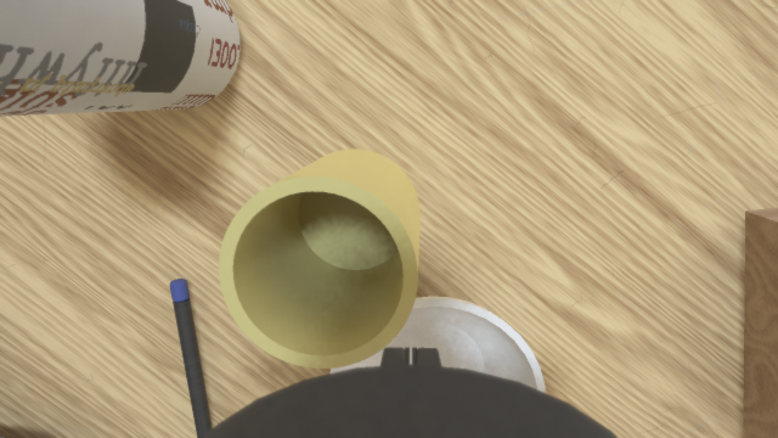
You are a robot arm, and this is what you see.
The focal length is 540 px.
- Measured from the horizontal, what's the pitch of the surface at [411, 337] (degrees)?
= 0
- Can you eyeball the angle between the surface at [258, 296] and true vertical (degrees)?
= 0
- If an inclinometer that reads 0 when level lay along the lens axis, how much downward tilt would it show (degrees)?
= 77
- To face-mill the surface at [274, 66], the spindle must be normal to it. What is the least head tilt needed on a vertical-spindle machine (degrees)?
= 0
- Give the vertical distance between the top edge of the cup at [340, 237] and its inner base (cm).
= 8
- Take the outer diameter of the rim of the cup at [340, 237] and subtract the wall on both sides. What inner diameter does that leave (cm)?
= 5
